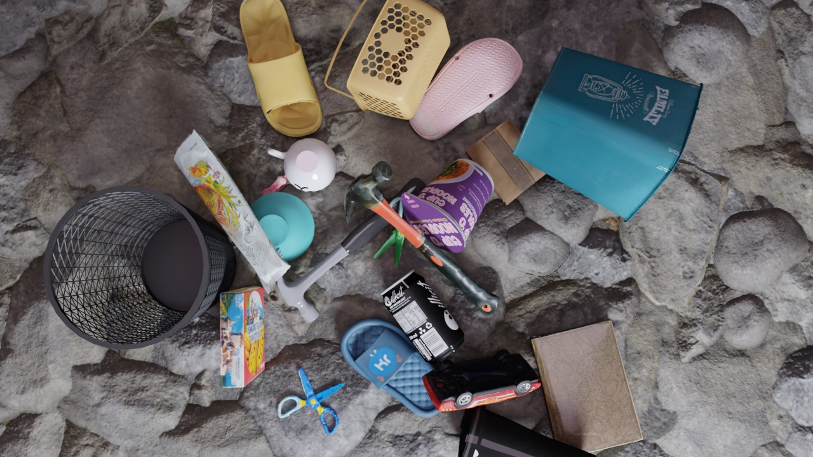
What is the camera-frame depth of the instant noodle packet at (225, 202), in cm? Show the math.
Edge pixels: (183, 141), (280, 279)
Real size across the view: about 27.5 cm
Size in the image = sqrt((280 - 183)^2 + (279 - 141)^2) = 169 px
Focal length: about 580 px
Distance from the camera = focal length * real size / size in the image = 580 * 27.5 / 169 = 94.4 cm
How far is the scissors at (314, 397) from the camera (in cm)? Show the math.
Edge pixels: (277, 405), (338, 426)
Real size across the view: about 11.0 cm
Size in the image = sqrt((338 - 277)^2 + (426 - 405)^2) = 65 px
Distance from the camera = focal length * real size / size in the image = 580 * 11.0 / 65 = 98.2 cm
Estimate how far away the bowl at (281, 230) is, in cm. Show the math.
Edge pixels: (263, 195), (299, 256)
Real size across the view: about 12.0 cm
Size in the image = sqrt((299 - 263)^2 + (256 - 195)^2) = 71 px
Distance from the camera = focal length * real size / size in the image = 580 * 12.0 / 71 = 98.0 cm
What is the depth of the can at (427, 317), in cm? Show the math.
Edge pixels: (396, 281), (450, 354)
Real size across the view: about 15.2 cm
Size in the image = sqrt((450 - 396)^2 + (354 - 281)^2) = 91 px
Distance from the camera = focal length * real size / size in the image = 580 * 15.2 / 91 = 96.9 cm
